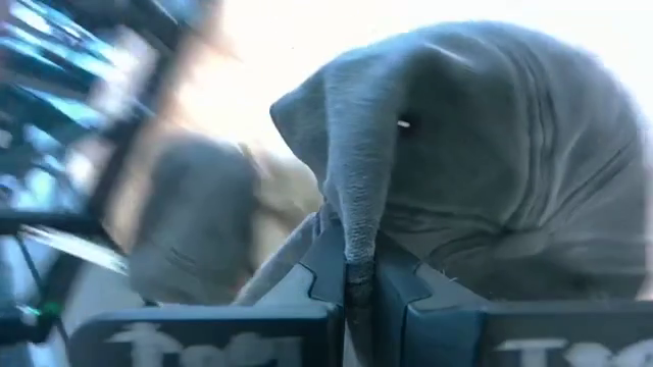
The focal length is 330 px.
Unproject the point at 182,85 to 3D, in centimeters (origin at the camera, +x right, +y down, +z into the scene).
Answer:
(-23.8, -16.4, 54.4)

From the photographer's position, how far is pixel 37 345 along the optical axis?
24.79 inches

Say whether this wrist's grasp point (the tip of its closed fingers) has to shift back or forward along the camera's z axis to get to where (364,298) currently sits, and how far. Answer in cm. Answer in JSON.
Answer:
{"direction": "back", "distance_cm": 2.7}

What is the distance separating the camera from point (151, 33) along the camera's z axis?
506 millimetres

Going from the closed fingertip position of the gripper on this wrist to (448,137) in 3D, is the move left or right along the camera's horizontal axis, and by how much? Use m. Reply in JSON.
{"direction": "right", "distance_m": 0.037}

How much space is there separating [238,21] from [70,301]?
0.611 m

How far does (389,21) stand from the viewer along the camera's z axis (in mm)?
381

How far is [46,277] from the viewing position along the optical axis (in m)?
0.632

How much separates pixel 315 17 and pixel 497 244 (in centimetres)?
39.1

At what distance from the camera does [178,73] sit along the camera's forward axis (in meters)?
0.552

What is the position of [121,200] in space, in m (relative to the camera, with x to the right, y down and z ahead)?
(-0.367, 0.029, 0.591)

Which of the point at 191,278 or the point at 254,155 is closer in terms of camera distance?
the point at 191,278

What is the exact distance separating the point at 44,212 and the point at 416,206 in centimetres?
61.9

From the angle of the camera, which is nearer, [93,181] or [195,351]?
[195,351]

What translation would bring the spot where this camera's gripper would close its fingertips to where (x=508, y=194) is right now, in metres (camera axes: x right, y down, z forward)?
(0.062, -0.015, 0.022)

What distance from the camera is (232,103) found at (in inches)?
19.10

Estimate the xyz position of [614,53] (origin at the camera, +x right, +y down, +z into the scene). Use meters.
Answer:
(0.245, -0.111, 0.278)

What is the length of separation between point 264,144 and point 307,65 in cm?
11.7

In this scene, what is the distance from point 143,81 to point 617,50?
0.633 m

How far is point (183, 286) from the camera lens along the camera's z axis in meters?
0.316

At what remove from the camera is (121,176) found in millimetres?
595

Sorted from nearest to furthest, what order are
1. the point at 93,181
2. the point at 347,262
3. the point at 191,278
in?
the point at 347,262 → the point at 191,278 → the point at 93,181

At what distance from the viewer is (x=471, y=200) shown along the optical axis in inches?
5.25

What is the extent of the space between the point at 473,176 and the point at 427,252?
36 mm

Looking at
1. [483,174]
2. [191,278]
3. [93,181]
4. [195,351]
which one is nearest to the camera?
[195,351]

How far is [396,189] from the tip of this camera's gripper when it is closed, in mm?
32

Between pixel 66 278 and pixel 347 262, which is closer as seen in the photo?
pixel 347 262
